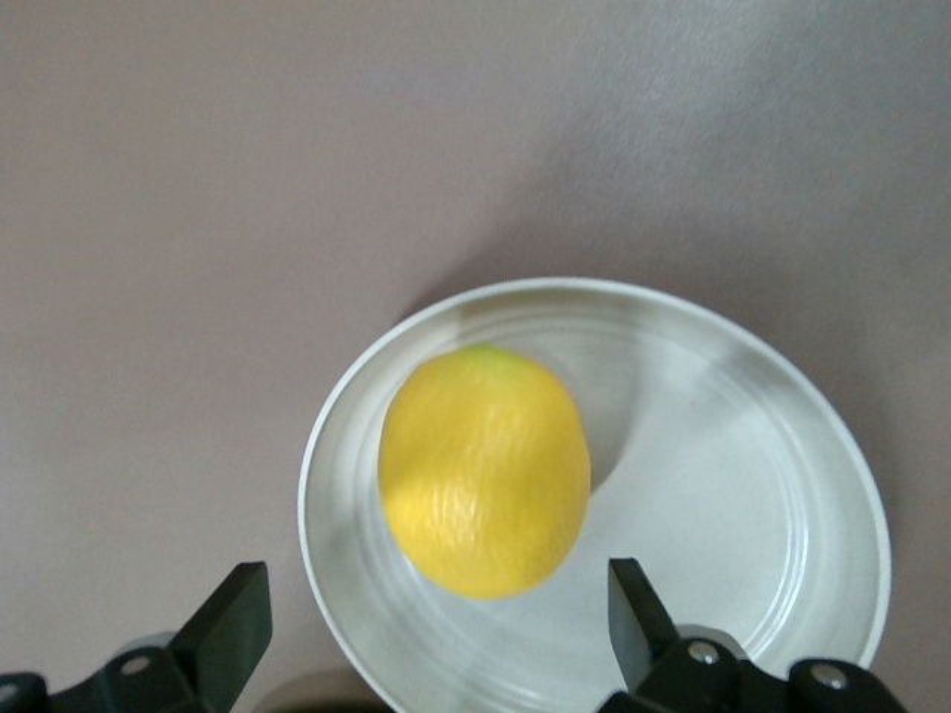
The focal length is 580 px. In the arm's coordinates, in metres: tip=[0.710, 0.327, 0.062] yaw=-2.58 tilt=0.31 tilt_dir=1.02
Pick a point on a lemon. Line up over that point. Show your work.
Lemon: at (483, 468)
Going straight down, the gripper lands at: (450, 551)
Gap right in the image: about 0.009 m
Gap up in the image: about 0.026 m
Image right, in the arm's axes = (cos(yaw), sin(yaw)) = (cos(-2.58), sin(-2.58)) = (-0.846, -0.533)
Image up, in the arm's axes = (-sin(yaw), cos(yaw)) = (0.533, -0.846)
Move = gap right * image right + gap up * image up = 0.009 * (-0.846, -0.533) + 0.026 * (0.533, -0.846) = (0.006, -0.027) m
Goal = tip + move = (0.710, 0.327) + (0.006, -0.027) = (0.716, 0.300) m
Length of the move = sqrt(0.006^2 + (-0.027)^2) = 0.028 m
Lined up to begin with (within 0.02 m)? 0.028 >= 0.02, so no
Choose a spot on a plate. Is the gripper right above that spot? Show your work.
Plate: at (728, 492)
Going straight down, the gripper lands at: (450, 551)
Gap right in the image: about 0.083 m
Gap up in the image: about 0.006 m
Image right, in the arm's axes = (cos(yaw), sin(yaw)) = (cos(-2.58), sin(-2.58)) = (-0.846, -0.533)
Image up, in the arm's axes = (-sin(yaw), cos(yaw)) = (0.533, -0.846)
Move = gap right * image right + gap up * image up = 0.083 * (-0.846, -0.533) + 0.006 * (0.533, -0.846) = (-0.067, -0.049) m
Goal = tip + move = (0.710, 0.327) + (-0.067, -0.049) = (0.643, 0.278) m
Length of the move = sqrt((-0.067)^2 + (-0.049)^2) = 0.083 m
Lined up (within 0.02 m)? 0.083 >= 0.02, so no
